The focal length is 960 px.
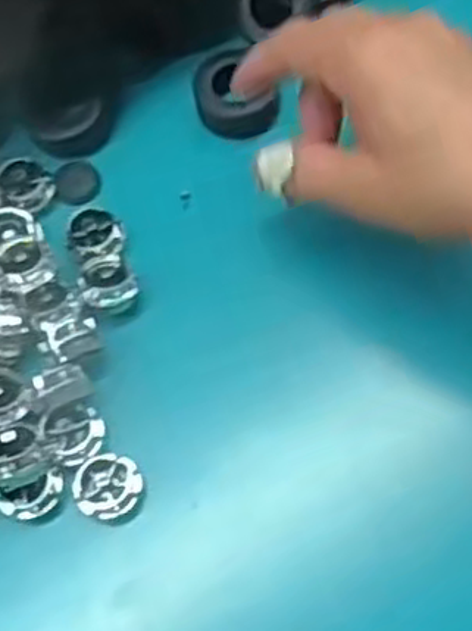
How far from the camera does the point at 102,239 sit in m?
0.424

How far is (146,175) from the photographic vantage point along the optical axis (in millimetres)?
448

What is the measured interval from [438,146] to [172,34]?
19.2 centimetres

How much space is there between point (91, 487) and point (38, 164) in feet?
0.520

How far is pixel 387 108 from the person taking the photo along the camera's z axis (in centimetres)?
34.2

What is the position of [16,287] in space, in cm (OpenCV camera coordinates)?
(-8.8, -1.0, 40.6)

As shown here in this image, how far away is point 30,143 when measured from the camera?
0.460 meters

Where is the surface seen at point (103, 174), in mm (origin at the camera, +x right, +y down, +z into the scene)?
(-58, -61, 450)

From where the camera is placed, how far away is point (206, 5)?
486 mm

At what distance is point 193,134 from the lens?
454 millimetres

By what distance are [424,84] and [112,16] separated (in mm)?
199

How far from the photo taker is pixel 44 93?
47.2 centimetres

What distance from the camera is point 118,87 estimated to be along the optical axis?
469mm

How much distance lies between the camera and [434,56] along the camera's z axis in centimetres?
34.7

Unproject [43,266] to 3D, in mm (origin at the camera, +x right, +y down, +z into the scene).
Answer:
(-78, -18, 407)

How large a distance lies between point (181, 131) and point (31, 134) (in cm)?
6.8
